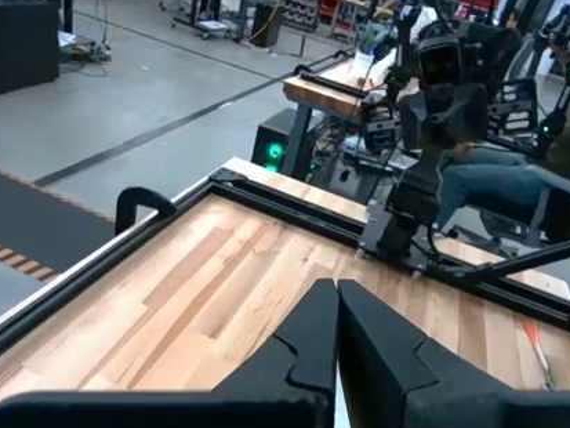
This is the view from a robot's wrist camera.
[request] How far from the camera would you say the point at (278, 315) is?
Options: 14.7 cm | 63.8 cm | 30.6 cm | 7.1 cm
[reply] 63.8 cm
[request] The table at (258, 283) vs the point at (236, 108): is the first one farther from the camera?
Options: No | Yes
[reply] No
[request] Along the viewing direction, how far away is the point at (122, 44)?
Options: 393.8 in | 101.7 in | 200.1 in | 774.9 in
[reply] 200.1 in
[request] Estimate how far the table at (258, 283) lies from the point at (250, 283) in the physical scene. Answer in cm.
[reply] 1.3 cm.
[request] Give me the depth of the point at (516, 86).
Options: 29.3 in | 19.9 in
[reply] 19.9 in
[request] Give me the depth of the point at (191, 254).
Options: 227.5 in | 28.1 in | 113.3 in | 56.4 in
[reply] 28.1 in
